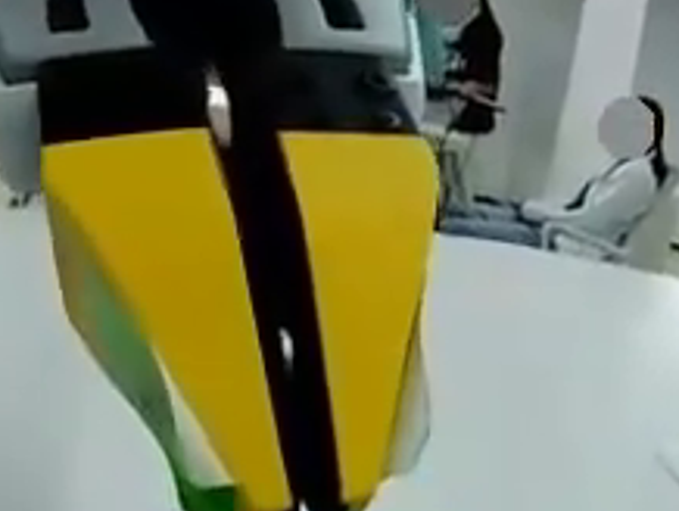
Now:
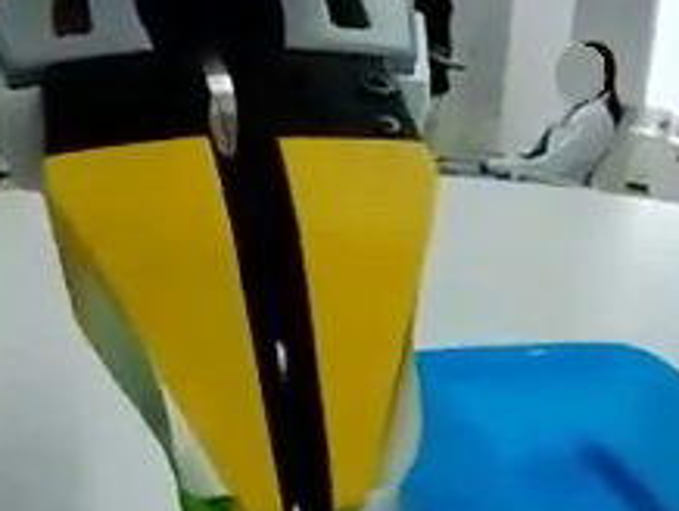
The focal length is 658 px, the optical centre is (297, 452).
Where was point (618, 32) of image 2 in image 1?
[675, 90]
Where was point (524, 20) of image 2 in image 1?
[585, 67]
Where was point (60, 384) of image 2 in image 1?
out of view
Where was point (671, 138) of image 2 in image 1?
out of view
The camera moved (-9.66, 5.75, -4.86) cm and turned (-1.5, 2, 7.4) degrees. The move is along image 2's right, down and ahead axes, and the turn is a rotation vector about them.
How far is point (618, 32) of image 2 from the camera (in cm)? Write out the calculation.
In image 1: (675, 90)
Lens distortion: too large to triangulate
Depth by eye: about 316.1 cm
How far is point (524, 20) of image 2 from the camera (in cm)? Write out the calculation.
In image 1: (585, 67)
Lens distortion: too large to triangulate
Depth by eye: about 340.2 cm
